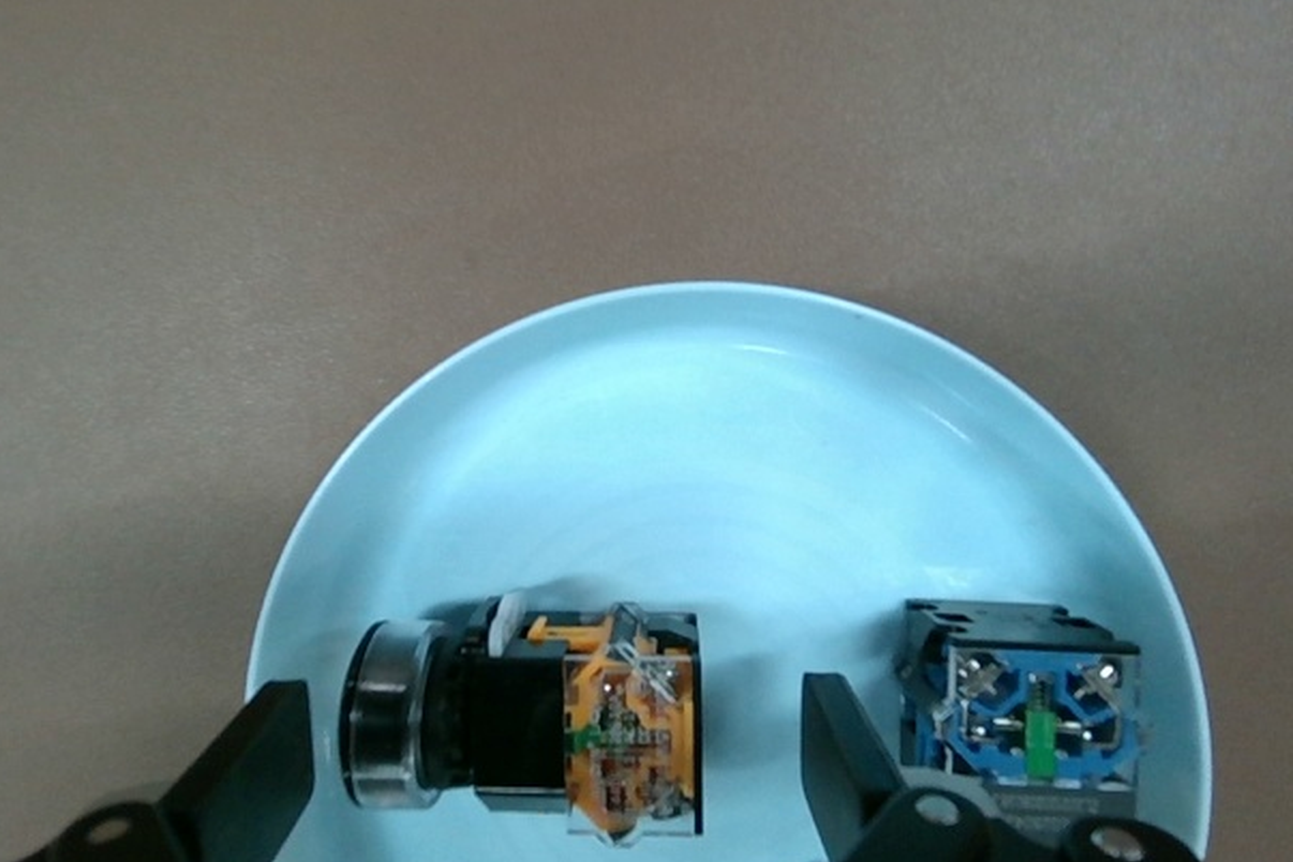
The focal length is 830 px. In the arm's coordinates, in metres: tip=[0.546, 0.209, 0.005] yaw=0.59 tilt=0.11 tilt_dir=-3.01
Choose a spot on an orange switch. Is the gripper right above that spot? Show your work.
Orange switch: pixel (530, 712)
Going straight down, the gripper lands at: (561, 694)
Offset right in the image ≈ -0.003 m
Offset up in the image ≈ 0.003 m
Image right, in the arm's axes = (cos(yaw), sin(yaw)) = (cos(0.59), sin(0.59)) = (0.831, 0.556)
Image up, in the arm's axes = (-sin(yaw), cos(yaw)) = (-0.556, 0.831)
Move = offset right × image right + offset up × image up = -0.003 × (0.831, 0.556) + 0.003 × (-0.556, 0.831) = (-0.004, 0.001) m
Goal = tip + move = (0.546, 0.209) + (-0.004, 0.001) = (0.542, 0.210) m
Distance to move = √((-0.004)² + 0.001²) = 0.004 m
Lined up (within 0.02 m)? 0.004 < 0.02, so yes
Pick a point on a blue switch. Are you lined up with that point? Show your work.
Blue switch: pixel (1021, 691)
Going straight down, the gripper lands at: (561, 694)
Offset right in the image ≈ 0.084 m
Offset up in the image ≈ 0.006 m
Image right, in the arm's axes = (cos(yaw), sin(yaw)) = (cos(0.59), sin(0.59)) = (0.831, 0.556)
Image up, in the arm's axes = (-sin(yaw), cos(yaw)) = (-0.556, 0.831)
Move = offset right × image right + offset up × image up = 0.084 × (0.831, 0.556) + 0.006 × (-0.556, 0.831) = (0.066, 0.052) m
Goal = tip + move = (0.546, 0.209) + (0.066, 0.052) = (0.612, 0.261) m
Distance to move = √(0.066² + 0.052²) = 0.084 m
Lined up (within 0.02 m)? 0.084 ≥ 0.02, so no
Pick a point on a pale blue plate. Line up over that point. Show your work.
Pale blue plate: pixel (736, 434)
Going straight down, the gripper lands at: (561, 694)
Offset right in the image ≈ 0.036 m
Offset up in the image ≈ 0.050 m
Image right, in the arm's axes = (cos(yaw), sin(yaw)) = (cos(0.59), sin(0.59)) = (0.831, 0.556)
Image up, in the arm's axes = (-sin(yaw), cos(yaw)) = (-0.556, 0.831)
Move = offset right × image right + offset up × image up = 0.036 × (0.831, 0.556) + 0.050 × (-0.556, 0.831) = (0.002, 0.062) m
Goal = tip + move = (0.546, 0.209) + (0.002, 0.062) = (0.548, 0.271) m
Distance to move = √(0.002² + 0.062²) = 0.062 m
Lined up already (within 0.02 m)? 0.062 ≥ 0.02, so no
